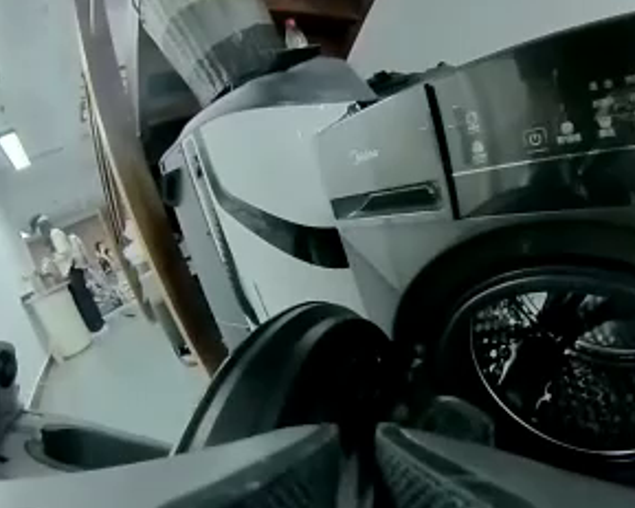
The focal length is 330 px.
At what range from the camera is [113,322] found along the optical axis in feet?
13.42

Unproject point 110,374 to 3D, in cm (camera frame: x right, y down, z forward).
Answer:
(-167.7, 94.3, 241.0)

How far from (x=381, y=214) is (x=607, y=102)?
259mm

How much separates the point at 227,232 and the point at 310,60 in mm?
494

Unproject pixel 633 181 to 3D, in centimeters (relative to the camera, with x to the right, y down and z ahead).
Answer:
(22.1, -5.5, 17.1)

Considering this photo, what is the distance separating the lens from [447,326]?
37.7 centimetres

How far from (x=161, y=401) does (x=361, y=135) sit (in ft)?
6.45

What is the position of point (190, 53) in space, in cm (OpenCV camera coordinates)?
(-39.1, -59.1, 89.7)

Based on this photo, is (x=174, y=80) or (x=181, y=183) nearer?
(x=181, y=183)

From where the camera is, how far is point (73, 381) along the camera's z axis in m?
2.57

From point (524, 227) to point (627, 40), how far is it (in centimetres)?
16.8

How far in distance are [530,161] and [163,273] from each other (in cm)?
166.6

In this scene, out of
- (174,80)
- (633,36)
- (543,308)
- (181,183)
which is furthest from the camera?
(174,80)

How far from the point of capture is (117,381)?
88.52 inches

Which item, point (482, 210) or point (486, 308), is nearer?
point (482, 210)

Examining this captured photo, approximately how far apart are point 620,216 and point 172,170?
1073mm

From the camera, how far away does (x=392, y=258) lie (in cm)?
40.6

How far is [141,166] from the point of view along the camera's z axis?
4.976 ft

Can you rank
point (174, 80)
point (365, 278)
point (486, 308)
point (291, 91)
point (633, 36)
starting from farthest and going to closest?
point (174, 80), point (291, 91), point (365, 278), point (486, 308), point (633, 36)

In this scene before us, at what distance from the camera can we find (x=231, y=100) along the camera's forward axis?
765 millimetres

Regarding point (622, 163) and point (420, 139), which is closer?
point (622, 163)

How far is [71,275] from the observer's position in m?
3.72

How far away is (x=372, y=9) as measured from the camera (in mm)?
1641
